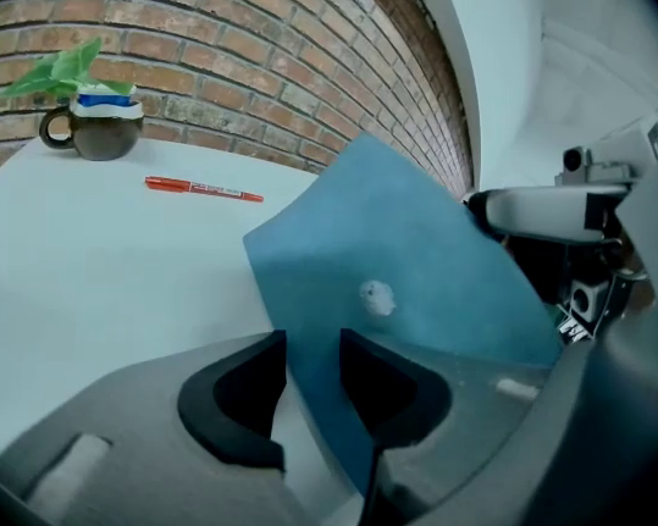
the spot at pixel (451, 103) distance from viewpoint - 67.7 cm
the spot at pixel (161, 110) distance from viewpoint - 21.0 cm
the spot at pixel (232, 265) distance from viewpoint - 14.0 cm
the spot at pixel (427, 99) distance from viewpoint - 58.6 cm
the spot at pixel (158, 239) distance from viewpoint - 11.1 cm
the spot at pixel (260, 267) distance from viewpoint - 14.6 cm
